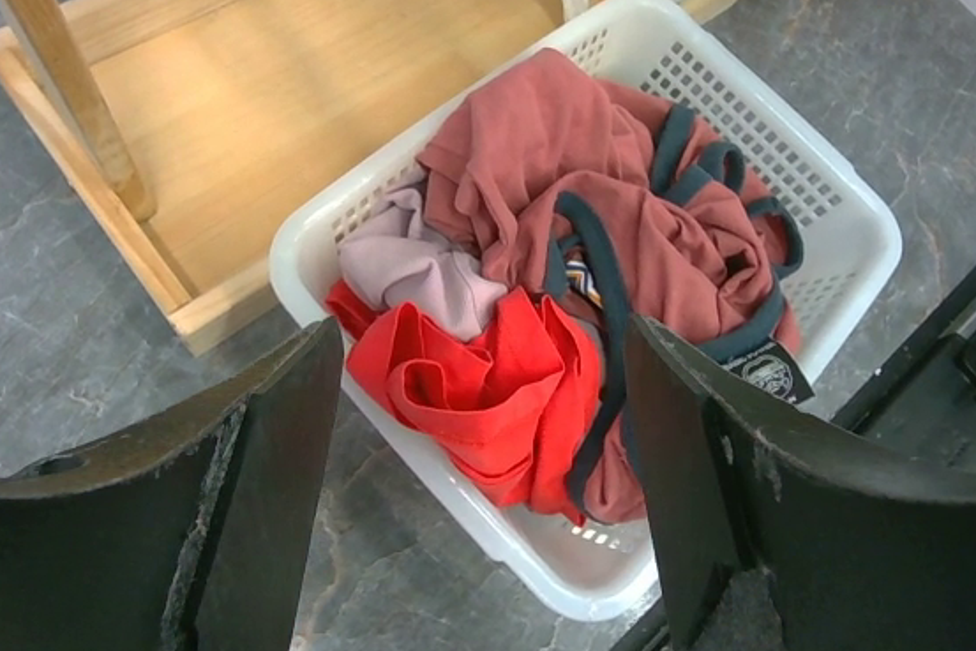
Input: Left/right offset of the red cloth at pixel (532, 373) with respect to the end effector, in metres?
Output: 0.024 metres to the right.
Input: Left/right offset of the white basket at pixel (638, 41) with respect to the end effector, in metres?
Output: 0.113 metres to the right.
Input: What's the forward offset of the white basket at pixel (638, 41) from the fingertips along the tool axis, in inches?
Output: 14.2 inches.
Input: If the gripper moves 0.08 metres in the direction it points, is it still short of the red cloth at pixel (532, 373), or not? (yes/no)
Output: Yes.
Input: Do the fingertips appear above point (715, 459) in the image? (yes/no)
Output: Yes.
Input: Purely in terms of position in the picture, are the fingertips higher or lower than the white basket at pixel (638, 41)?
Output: Lower.
